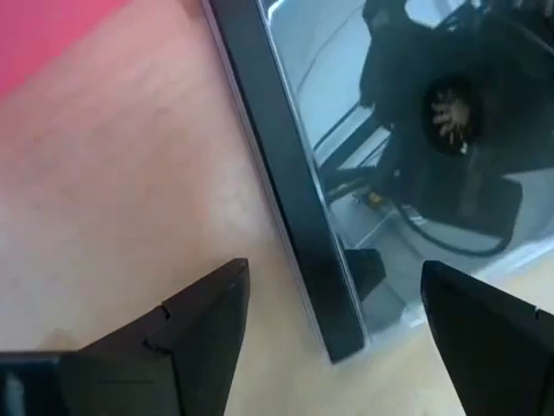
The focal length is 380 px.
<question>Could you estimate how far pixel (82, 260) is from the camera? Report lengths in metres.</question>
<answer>Maybe 0.101 m.</answer>
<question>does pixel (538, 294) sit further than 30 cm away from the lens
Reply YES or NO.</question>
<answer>NO</answer>
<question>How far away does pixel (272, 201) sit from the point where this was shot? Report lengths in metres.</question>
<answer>Roughly 0.114 m from the viewpoint.</answer>
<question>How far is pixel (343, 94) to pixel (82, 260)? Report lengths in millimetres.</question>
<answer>The distance is about 90 mm.</answer>
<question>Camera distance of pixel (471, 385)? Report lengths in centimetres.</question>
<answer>It's 7.8 cm away.</answer>
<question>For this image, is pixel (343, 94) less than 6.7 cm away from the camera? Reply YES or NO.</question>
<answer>NO</answer>
